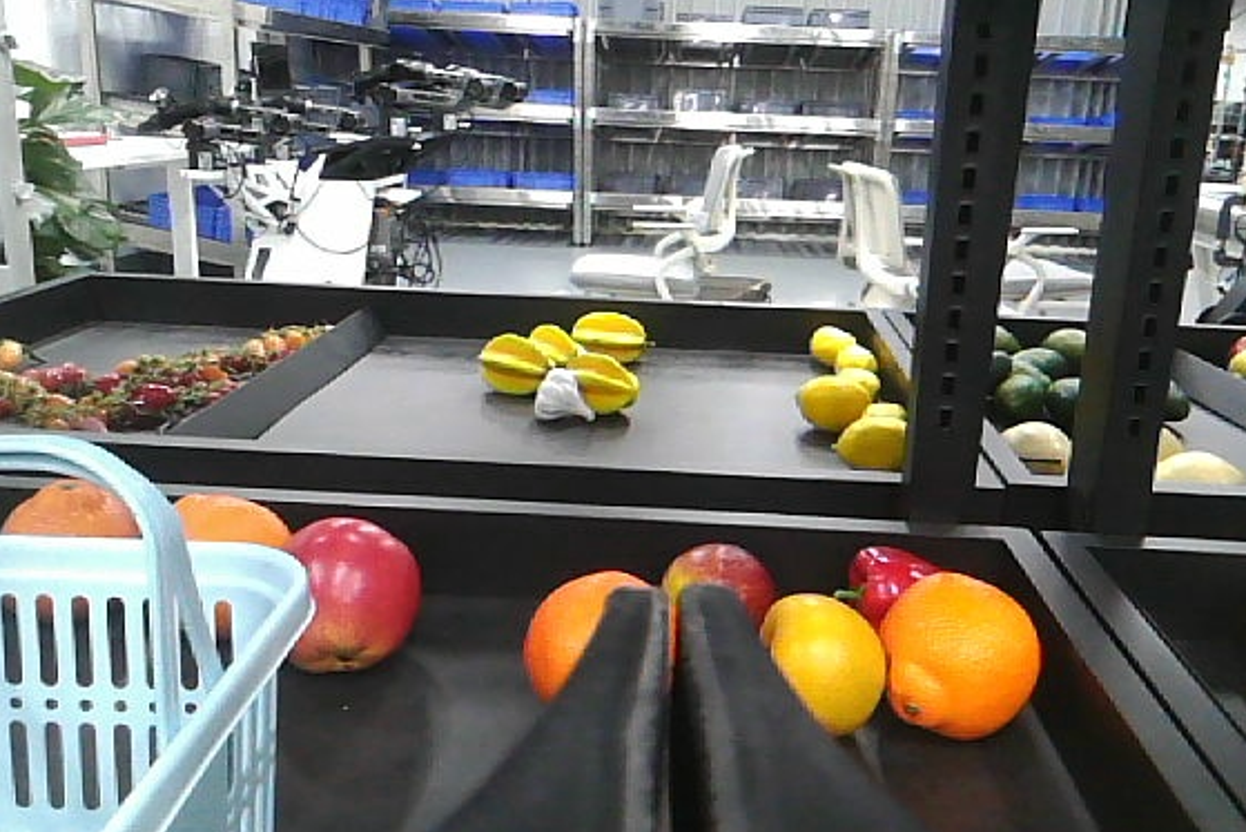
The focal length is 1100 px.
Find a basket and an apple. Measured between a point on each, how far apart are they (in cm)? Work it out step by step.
Basket: at (96, 650), depth ≈ 52.3 cm
Apple: at (353, 589), depth ≈ 68.6 cm
Difference across the image ≈ 7.2 cm
Depth difference = 68.6 - 52.3 = 16.3 cm
Straight-line distance = √(difference across the image² + depth difference²) = √(7.2² + 16.3²) = 17.8 cm
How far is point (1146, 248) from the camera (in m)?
0.78
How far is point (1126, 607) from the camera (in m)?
0.71
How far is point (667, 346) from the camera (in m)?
1.60
